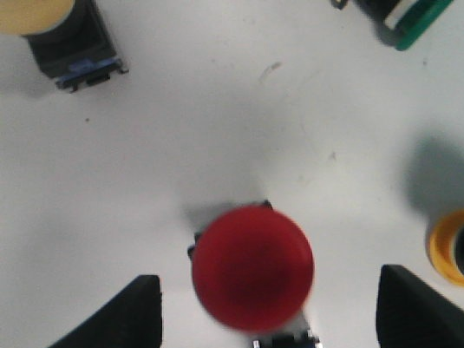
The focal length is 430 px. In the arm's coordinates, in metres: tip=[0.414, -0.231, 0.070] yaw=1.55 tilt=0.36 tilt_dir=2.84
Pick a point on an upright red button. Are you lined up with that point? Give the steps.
Upright red button: pixel (251, 267)
Spot straight below the gripper: (267, 293)
Gap right in the picture ~ -0.006 m
Gap up in the picture ~ 0.008 m
Picture right, in the arm's axes = (cos(yaw), sin(yaw)) = (cos(1.55), sin(1.55)) = (0.021, 1.000)
Picture up, in the arm's axes = (-sin(yaw), cos(yaw)) = (-1.000, 0.021)
Move = gap right * picture right + gap up * picture up = -0.006 * (0.021, 1.000) + 0.008 * (-1.000, 0.021) = (-0.008, -0.006) m
New position = tip + move = (0.414, -0.231) + (-0.008, -0.006) = (0.406, -0.237) m
Length of the move = sqrt((-0.008)**2 + (-0.006)**2) = 0.010 m
Lined up (within 0.02 m)? 0.010 < 0.02, so yes
